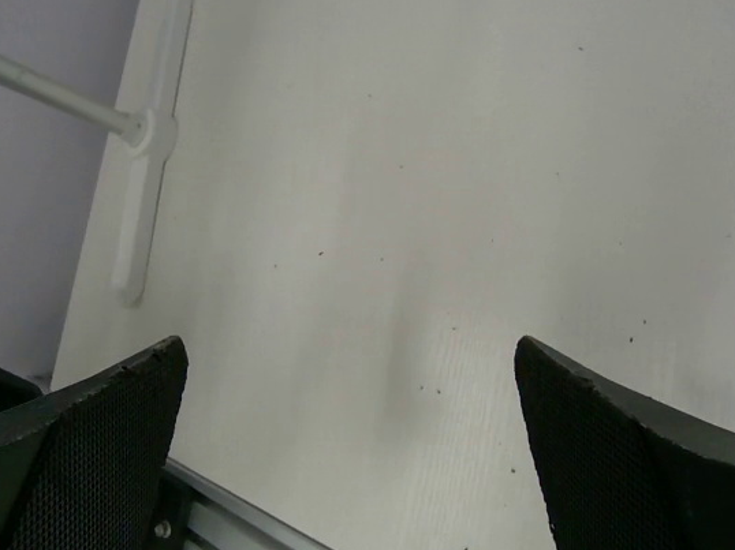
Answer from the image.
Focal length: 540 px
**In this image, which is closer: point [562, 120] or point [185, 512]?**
point [562, 120]

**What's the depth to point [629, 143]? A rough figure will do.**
268 mm

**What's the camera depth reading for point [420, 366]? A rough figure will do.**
320 mm

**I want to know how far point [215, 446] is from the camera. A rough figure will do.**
425 mm

